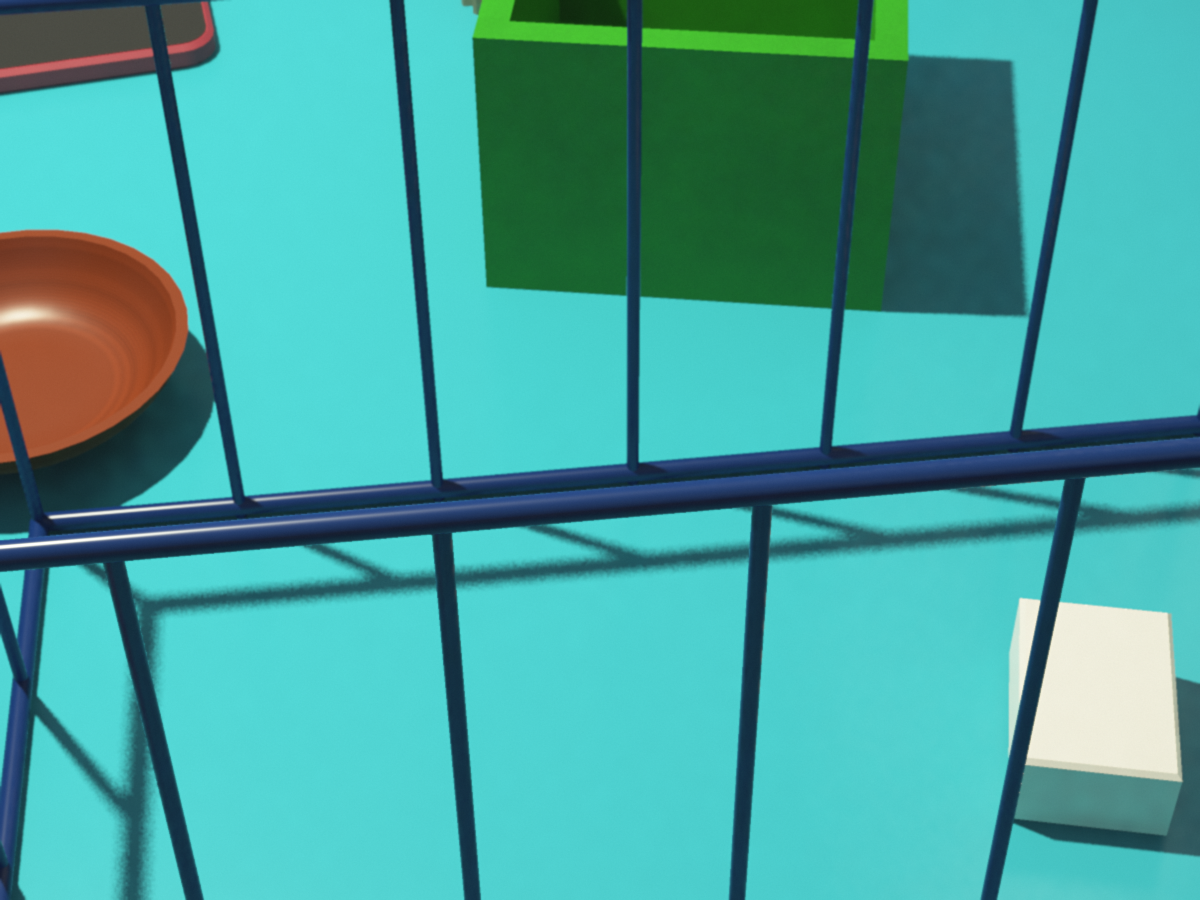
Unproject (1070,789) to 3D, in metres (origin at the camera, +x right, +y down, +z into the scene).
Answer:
(0.095, 0.069, 0.431)

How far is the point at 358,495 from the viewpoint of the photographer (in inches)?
19.89

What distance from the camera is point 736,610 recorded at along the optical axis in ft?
1.59

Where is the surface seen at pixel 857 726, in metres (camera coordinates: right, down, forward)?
(0.056, 0.060, 0.459)

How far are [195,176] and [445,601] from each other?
0.32m

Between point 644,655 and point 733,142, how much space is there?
0.14 metres

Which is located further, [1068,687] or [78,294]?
[78,294]

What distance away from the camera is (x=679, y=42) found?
1.682 ft

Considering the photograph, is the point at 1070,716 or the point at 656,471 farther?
the point at 656,471

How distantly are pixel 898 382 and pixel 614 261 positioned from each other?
0.266 ft

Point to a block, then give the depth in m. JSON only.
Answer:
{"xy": [1100, 719], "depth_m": 0.435}

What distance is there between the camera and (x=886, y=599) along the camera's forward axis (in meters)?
0.49

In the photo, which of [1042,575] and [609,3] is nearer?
[1042,575]

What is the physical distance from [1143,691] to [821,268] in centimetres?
15.8

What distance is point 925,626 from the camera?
1.575ft

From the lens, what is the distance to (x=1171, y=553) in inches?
19.53

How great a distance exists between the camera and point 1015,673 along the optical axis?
454 millimetres

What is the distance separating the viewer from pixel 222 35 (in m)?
0.66
